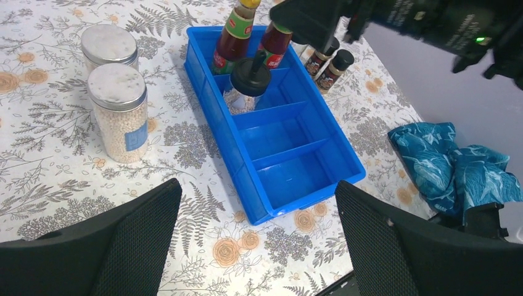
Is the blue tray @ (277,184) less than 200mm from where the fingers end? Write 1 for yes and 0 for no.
0
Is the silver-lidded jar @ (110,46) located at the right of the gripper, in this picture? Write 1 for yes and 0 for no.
0
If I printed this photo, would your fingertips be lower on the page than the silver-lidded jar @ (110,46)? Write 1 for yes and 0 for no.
1.
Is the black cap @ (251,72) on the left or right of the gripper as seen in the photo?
Left.
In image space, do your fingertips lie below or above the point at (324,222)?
Above.
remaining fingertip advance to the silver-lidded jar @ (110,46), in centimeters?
20cm.
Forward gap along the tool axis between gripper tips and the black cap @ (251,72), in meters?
0.27m.
